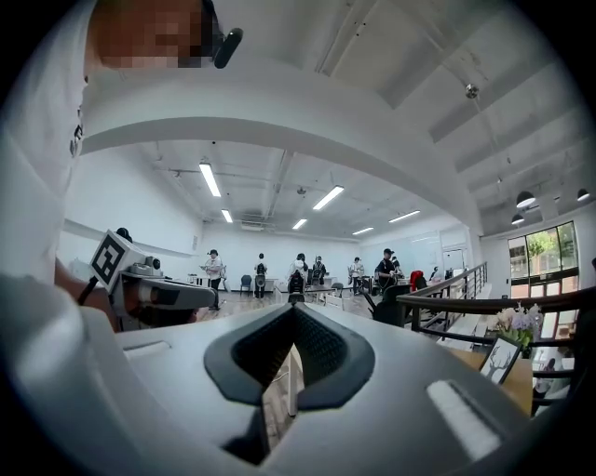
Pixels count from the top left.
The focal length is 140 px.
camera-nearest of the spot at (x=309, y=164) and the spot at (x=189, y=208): The spot at (x=309, y=164)
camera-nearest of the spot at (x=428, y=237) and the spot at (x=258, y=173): The spot at (x=258, y=173)
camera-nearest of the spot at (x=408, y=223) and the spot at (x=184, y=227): The spot at (x=184, y=227)
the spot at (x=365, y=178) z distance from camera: 3.57 m
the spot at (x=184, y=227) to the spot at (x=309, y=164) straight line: 4.53 m
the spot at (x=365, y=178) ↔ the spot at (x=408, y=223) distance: 3.20 m
